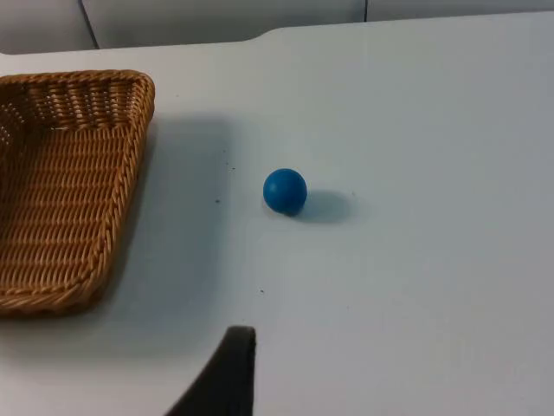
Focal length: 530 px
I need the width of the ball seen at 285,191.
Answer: 0.040 meters
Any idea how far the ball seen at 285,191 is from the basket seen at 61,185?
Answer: 0.231 meters
